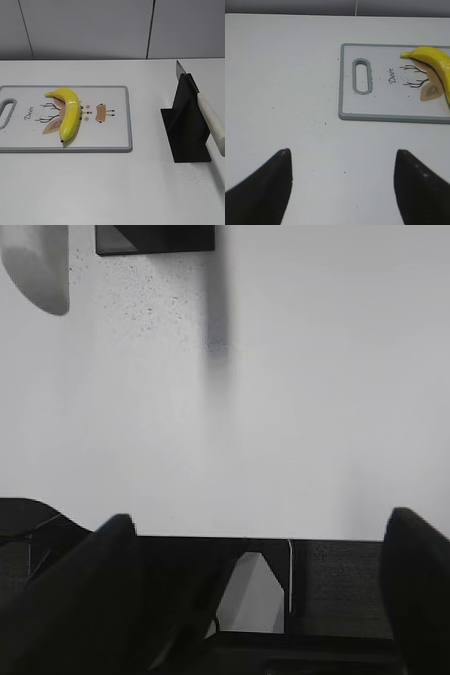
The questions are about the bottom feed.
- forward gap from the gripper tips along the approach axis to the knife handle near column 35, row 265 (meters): 0.086
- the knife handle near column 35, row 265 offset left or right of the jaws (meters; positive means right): -0.077
